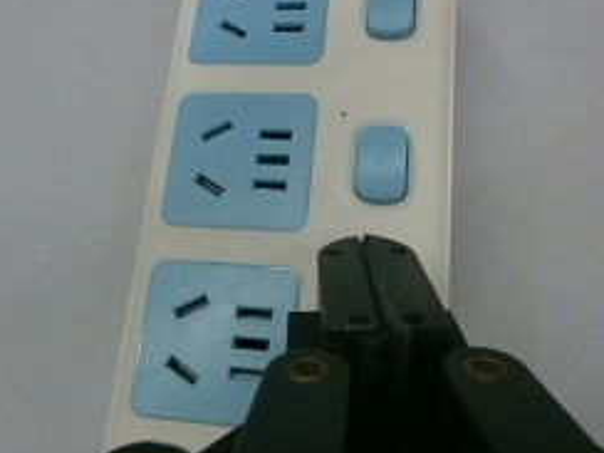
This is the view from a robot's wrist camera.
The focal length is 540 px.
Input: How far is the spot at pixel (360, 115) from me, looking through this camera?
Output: 12.6cm
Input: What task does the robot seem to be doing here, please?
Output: Possibly pressing a power strip switch
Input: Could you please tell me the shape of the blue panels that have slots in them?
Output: Squares with rounded corners
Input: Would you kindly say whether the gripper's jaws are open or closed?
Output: Closed, or nearly so
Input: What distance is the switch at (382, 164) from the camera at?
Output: 12.1cm
